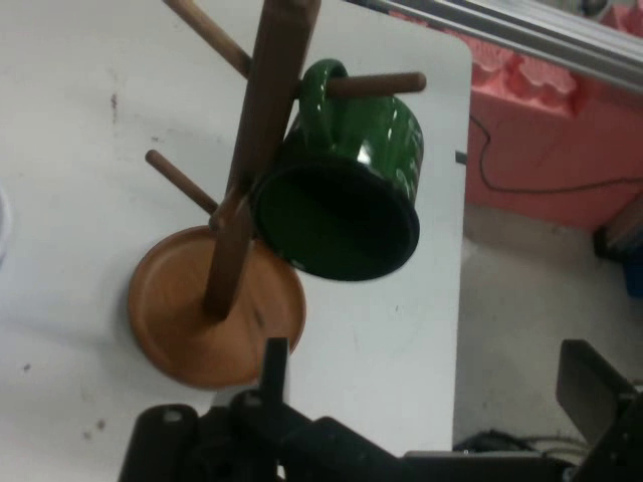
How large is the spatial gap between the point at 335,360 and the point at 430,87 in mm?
377

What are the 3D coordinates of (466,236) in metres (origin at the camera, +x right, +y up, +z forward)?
(0.324, 0.009, 1.364)

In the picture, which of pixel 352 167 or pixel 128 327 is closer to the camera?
pixel 352 167

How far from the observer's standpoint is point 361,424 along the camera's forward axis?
504 millimetres

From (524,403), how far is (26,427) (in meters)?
0.97

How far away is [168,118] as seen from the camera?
2.043 feet

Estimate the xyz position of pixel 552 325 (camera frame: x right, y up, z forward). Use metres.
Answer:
(0.486, -0.181, 1.294)

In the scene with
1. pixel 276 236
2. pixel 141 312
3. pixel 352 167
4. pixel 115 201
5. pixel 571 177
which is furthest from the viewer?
pixel 571 177

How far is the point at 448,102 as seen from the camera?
0.73m

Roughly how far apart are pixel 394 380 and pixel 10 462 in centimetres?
30.1

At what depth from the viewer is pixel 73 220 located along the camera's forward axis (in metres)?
0.54

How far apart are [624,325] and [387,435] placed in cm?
103.2

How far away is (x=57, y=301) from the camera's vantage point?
0.50 metres

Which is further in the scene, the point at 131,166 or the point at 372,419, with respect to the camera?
the point at 131,166

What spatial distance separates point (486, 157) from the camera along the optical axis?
129.3 cm

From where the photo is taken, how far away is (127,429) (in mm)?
461

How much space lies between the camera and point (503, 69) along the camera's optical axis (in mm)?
1165
